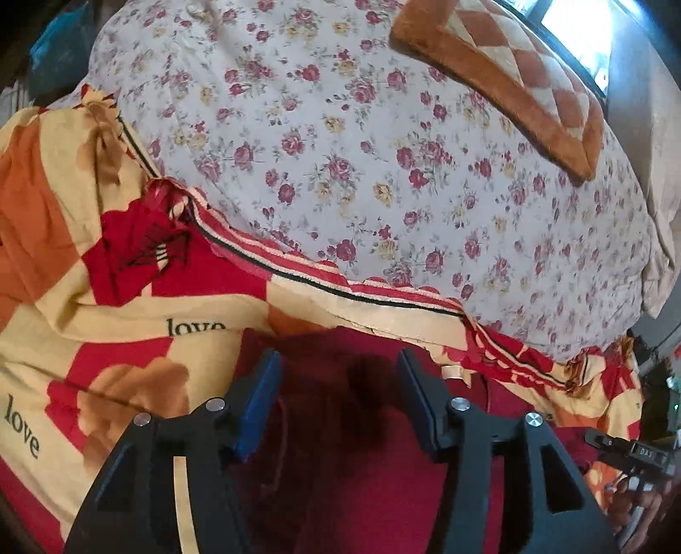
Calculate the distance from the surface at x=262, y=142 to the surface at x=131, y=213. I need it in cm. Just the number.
16.7
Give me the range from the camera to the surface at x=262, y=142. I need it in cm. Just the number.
25.9
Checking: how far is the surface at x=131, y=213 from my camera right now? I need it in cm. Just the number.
20.3
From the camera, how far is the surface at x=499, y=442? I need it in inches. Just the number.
2.4
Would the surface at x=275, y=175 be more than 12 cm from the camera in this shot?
Yes.
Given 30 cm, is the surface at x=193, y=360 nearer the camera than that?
Yes.
